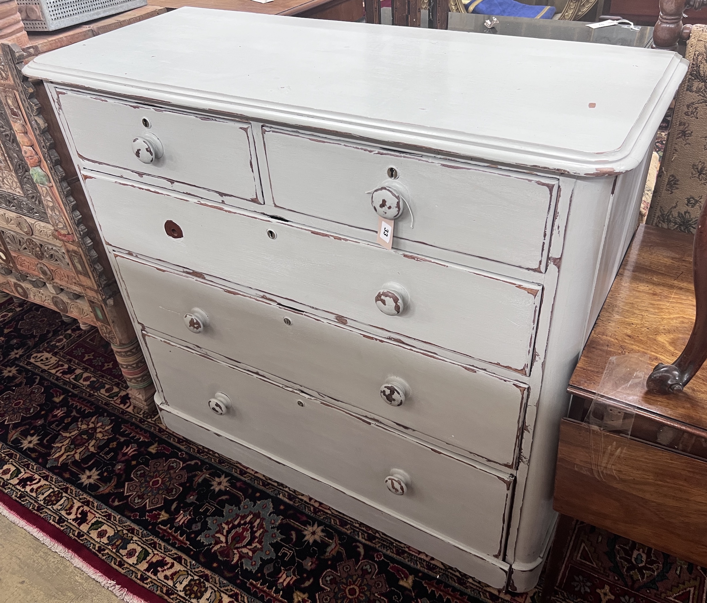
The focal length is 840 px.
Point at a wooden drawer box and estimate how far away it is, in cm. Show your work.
Pixel: (328, 272)
Endpoints: (95, 205), (533, 332)
Apparent size = √((533 - 95)² + (332 - 205)²) = 456 px
Actual size ≈ 86.7 cm
Distance = focal length · actual size / apparent size = 840 · 86.7 / 456 = 159.7 cm
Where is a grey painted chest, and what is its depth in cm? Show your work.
Pixel: (317, 276)
Endpoints: (79, 43), (564, 400)
Apparent size = √((564 - 79)² + (400 - 43)²) = 602 px
Actual size ≈ 114.5 cm
Distance = focal length · actual size / apparent size = 840 · 114.5 / 602 = 159.8 cm
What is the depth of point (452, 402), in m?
1.61
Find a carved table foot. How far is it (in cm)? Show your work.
Pixel: (135, 374)
Endpoints: (124, 345), (148, 409)
Apparent size = √((148 - 124)² + (409 - 345)²) = 68 px
Actual size ≈ 18.8 cm
Distance = focal length · actual size / apparent size = 840 · 18.8 / 68 = 232.2 cm
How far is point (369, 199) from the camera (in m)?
1.45
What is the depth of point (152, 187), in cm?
172.5
